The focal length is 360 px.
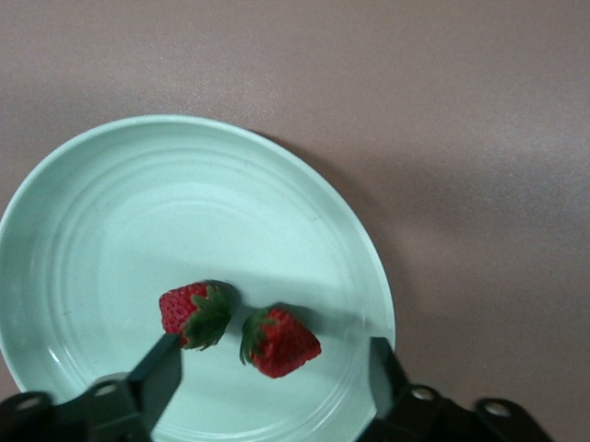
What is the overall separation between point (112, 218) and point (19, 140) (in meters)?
0.065

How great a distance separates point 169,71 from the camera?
0.170 meters

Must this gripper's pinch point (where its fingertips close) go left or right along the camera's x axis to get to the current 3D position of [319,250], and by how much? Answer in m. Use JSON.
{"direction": "right", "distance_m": 0.021}

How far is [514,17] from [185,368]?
0.763 feet

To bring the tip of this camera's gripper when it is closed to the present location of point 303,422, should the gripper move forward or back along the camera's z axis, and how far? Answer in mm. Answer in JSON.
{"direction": "forward", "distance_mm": 25}

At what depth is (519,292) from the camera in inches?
6.84

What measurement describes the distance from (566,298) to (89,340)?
251mm

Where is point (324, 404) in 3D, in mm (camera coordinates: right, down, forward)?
(14, 93, 185)

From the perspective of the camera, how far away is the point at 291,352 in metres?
0.168

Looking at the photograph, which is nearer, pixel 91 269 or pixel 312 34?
pixel 312 34

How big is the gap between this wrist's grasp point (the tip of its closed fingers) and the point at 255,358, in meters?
0.010

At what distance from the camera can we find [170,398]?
0.140 metres

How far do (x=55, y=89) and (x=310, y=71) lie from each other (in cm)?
12.9

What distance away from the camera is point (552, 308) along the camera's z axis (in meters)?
0.174

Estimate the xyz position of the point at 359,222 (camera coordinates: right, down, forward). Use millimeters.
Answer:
(25, -1, 148)

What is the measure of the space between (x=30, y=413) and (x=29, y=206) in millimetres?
110

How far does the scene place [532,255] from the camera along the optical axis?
0.169 metres

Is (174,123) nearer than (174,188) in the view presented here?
Yes

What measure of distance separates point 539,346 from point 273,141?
16.8 centimetres

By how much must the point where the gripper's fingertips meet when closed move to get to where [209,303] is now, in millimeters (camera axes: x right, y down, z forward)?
(-32, -25, 6)

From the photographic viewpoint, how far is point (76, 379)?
200 mm

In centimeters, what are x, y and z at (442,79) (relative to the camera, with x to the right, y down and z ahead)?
(6.4, -6.5, 15.8)

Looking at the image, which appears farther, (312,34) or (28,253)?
(28,253)

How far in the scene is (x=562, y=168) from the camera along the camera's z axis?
160 mm

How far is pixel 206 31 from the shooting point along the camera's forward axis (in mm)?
165
